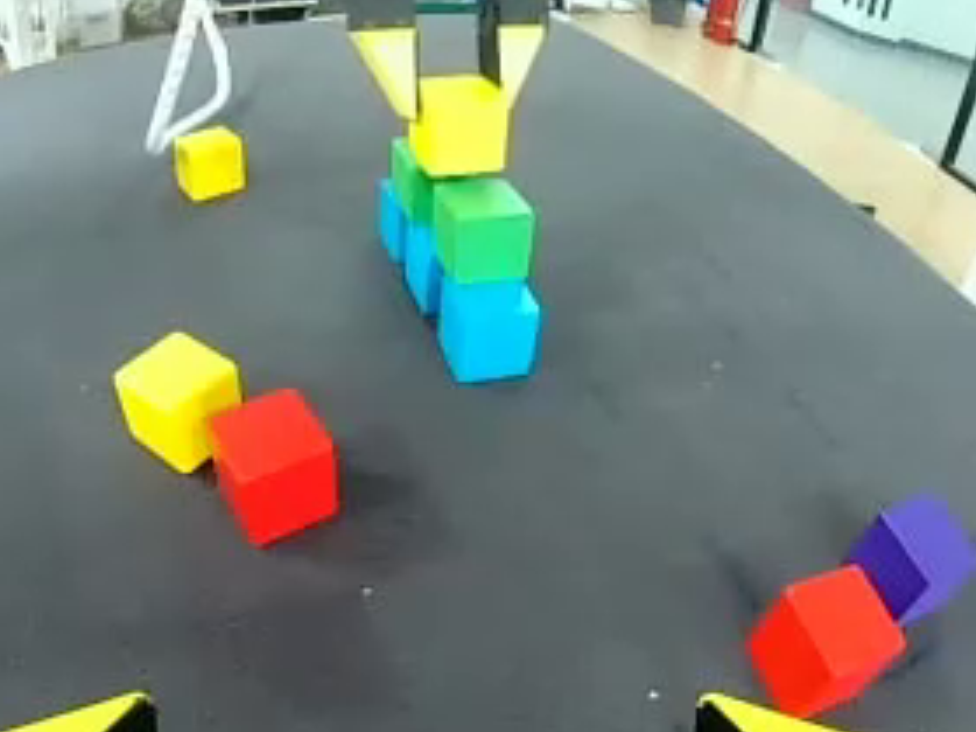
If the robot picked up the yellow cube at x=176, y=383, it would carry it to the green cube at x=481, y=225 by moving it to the right in the frame.
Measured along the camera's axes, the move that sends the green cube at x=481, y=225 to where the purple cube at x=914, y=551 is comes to 132 mm right, 109 mm down and 55 mm back.
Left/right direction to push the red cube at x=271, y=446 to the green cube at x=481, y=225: right.
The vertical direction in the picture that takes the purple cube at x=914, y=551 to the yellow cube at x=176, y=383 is up.
